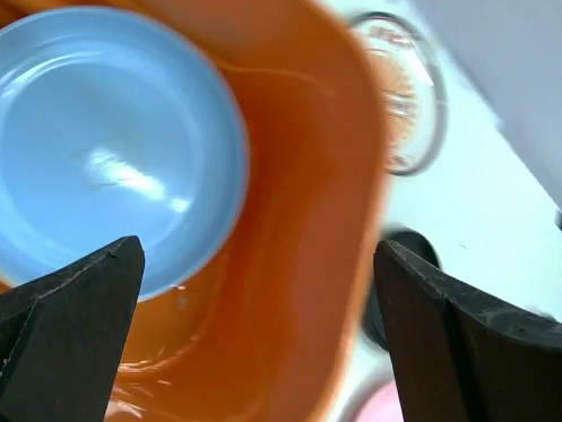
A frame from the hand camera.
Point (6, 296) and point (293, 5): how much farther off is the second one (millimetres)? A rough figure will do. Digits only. 185
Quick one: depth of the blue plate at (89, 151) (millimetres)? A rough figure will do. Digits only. 316
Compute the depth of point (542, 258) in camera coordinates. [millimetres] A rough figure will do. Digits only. 800
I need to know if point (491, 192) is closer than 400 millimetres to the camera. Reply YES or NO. NO
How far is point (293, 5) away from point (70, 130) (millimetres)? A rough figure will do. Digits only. 176
